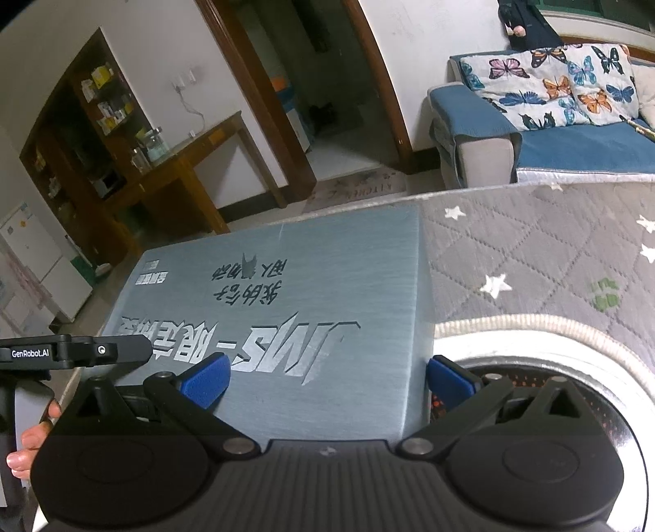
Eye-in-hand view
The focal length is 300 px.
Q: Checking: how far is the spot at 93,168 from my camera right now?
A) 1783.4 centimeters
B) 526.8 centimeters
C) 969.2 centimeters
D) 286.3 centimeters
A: D) 286.3 centimeters
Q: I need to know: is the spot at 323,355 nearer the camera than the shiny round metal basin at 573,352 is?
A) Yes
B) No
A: A) Yes
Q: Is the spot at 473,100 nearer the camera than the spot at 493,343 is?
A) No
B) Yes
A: A) No
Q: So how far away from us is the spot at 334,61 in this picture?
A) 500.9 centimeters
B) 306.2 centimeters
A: B) 306.2 centimeters
